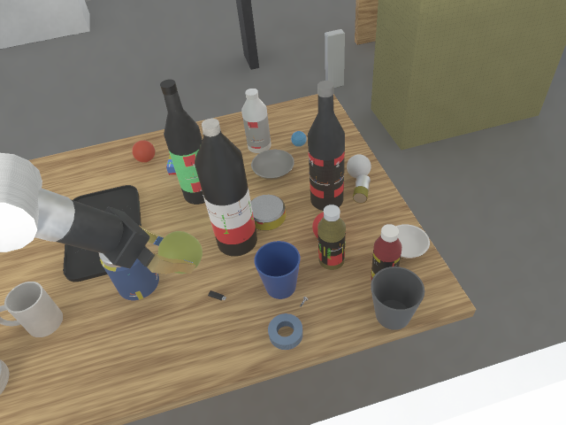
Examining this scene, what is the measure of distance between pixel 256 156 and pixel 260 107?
12.0cm

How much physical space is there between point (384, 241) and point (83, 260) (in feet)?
2.096

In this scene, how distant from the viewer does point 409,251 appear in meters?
0.968

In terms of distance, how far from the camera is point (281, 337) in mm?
841

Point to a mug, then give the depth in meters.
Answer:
[35, 316], 0.859 meters

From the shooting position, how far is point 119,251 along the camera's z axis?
2.015 ft

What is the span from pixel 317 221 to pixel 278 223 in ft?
0.322

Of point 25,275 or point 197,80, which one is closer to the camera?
point 25,275

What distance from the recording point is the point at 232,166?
0.833 m

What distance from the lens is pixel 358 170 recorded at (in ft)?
3.584

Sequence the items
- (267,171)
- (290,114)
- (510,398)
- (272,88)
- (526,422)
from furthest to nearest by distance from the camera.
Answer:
(272,88) → (290,114) → (267,171) → (526,422) → (510,398)

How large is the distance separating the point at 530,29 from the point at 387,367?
1.412 meters

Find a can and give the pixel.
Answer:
(268, 212)

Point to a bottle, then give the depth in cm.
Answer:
(332, 238), 88.3 cm

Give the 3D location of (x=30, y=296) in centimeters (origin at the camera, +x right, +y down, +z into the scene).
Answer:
(-48.4, 16.0, 90.5)

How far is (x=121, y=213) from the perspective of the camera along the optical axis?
654 mm

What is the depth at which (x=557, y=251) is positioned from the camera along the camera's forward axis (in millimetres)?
1686

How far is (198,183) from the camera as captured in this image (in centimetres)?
106.9

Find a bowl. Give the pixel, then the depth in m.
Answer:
(412, 241), 0.985 m

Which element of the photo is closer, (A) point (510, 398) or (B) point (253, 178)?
(A) point (510, 398)

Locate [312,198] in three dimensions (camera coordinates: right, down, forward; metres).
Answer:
(0.067, -0.031, 1.067)
